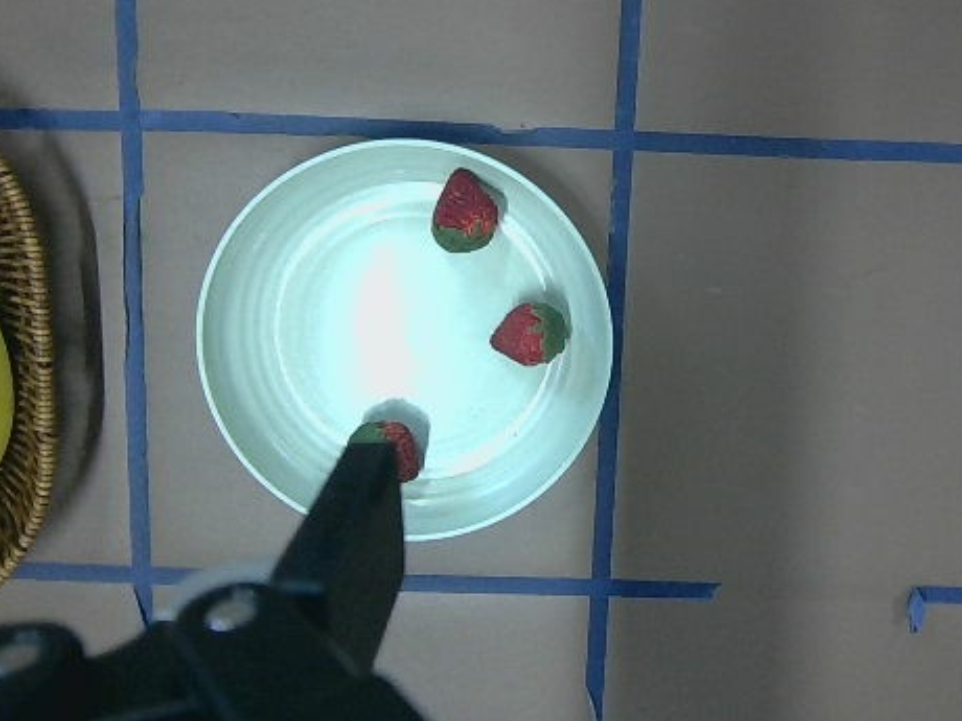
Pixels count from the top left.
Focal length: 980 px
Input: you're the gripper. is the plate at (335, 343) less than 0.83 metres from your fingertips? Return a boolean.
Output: true
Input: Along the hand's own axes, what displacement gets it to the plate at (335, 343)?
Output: left 0.158 metres, then down 0.081 metres, then forward 0.306 metres
